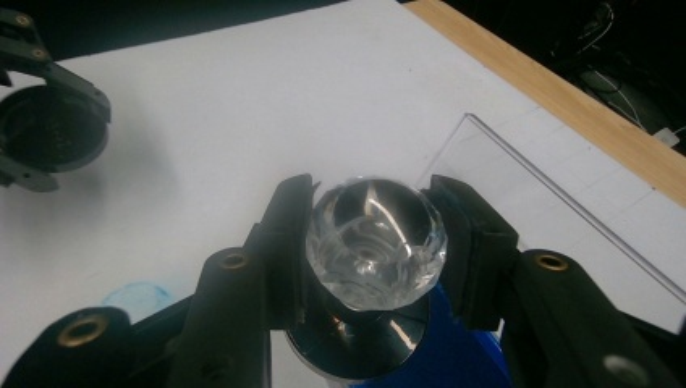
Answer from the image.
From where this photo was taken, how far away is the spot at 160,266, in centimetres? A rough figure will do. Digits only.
23

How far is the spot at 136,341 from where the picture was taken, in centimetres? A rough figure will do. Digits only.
6

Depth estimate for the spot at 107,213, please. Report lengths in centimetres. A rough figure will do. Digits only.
25

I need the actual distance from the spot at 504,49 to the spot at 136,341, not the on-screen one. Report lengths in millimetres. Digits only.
508

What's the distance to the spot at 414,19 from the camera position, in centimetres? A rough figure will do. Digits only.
45

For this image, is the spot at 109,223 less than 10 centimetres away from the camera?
no

